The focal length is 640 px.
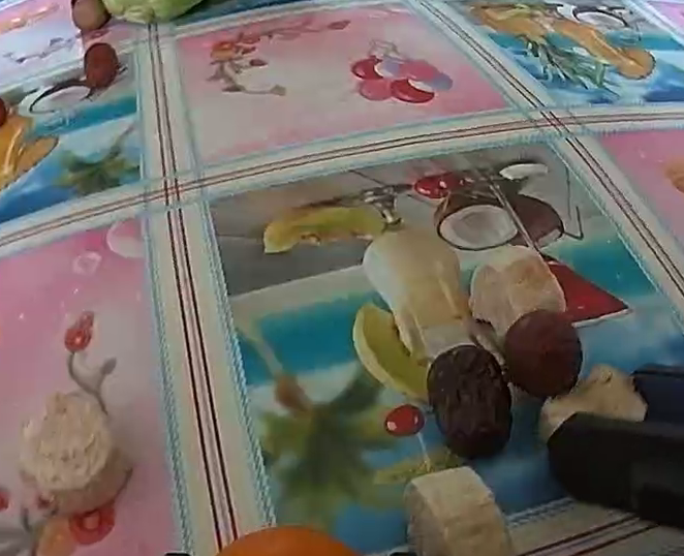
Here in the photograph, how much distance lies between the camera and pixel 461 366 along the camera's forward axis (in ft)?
0.454

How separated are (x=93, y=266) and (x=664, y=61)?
0.282m

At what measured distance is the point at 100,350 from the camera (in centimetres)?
16.4

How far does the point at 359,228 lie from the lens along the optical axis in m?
0.192

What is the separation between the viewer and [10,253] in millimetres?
196

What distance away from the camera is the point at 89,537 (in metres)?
0.127

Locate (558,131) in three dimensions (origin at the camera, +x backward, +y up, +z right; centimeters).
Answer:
(-22.8, 5.8, 8.1)

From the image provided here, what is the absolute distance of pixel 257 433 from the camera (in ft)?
0.475

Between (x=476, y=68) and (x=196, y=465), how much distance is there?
0.207 meters

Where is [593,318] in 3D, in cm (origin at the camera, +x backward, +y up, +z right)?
(-16.6, -0.9, 6.9)

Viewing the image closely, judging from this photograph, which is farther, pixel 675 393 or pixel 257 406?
pixel 257 406

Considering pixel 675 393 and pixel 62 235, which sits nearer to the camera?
pixel 675 393

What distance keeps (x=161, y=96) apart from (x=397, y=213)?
0.422 feet

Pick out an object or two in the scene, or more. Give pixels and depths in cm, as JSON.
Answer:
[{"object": "lone banana chunk", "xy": [71, 453], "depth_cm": 12.4}]

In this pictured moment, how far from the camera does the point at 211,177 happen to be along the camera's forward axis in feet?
0.705

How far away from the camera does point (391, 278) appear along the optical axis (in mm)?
178

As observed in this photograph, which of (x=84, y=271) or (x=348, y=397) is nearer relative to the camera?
(x=348, y=397)

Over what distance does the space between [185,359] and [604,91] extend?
0.688 feet
